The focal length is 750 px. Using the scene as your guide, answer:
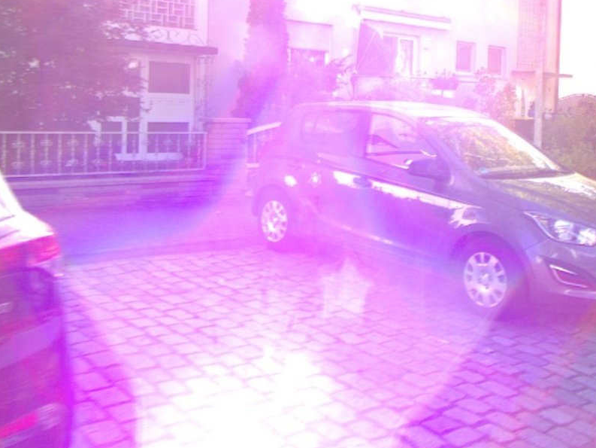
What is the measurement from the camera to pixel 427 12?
18595 millimetres

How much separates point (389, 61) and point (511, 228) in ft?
39.1

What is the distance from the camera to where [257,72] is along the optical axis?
44.2 feet

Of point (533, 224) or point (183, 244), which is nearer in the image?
point (533, 224)

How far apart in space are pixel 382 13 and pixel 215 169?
951 centimetres

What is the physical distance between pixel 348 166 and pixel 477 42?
1505cm

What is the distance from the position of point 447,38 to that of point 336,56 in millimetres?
4036

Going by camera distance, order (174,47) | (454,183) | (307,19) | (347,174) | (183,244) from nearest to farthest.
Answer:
(454,183) → (347,174) → (183,244) → (174,47) → (307,19)

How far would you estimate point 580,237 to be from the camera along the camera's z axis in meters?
5.30

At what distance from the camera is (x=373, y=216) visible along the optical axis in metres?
6.37

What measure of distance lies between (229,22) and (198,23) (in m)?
0.73

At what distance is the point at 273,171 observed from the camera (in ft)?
24.2

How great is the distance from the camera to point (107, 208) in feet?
28.2

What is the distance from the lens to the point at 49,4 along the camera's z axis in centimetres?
922

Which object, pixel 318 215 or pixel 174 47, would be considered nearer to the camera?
pixel 318 215

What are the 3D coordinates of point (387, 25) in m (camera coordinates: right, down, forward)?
(2.20, -4.69, 17.99)

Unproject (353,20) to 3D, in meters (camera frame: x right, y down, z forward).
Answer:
(1.32, -4.62, 17.29)

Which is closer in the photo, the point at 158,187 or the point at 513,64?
the point at 158,187

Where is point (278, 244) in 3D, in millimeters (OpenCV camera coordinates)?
(-186, 187, 7378)

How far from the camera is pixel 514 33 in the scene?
2113 cm

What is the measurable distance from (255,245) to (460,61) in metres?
14.2

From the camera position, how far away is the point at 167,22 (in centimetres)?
1419

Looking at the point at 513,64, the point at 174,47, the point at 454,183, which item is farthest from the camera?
the point at 513,64
